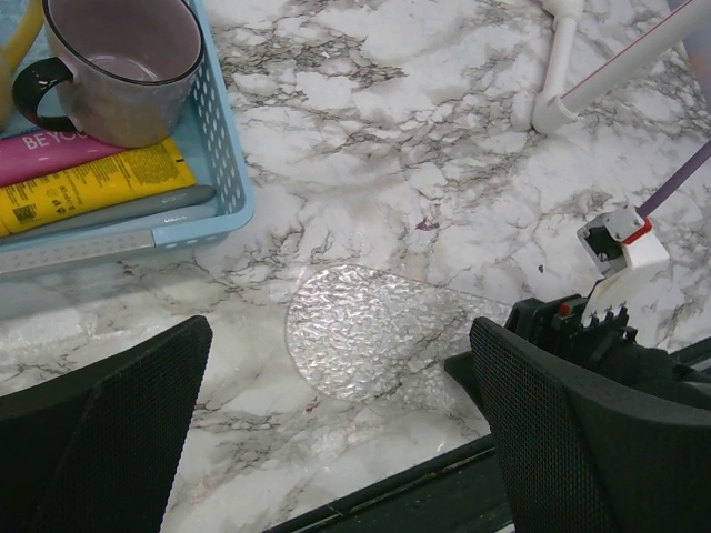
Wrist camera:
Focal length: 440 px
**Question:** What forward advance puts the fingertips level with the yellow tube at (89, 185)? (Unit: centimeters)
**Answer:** 15.9 centimeters.

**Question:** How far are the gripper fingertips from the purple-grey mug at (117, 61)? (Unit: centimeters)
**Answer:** 31.8 centimeters.

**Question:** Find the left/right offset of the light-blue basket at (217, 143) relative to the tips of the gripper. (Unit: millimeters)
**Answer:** 97 millimeters to the left.

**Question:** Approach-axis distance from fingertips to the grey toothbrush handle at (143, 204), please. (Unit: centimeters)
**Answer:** 16.7 centimeters.

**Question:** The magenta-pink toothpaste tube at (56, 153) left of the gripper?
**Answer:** Yes.

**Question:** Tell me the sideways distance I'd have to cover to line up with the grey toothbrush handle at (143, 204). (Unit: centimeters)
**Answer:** 15.6 centimeters to the left.

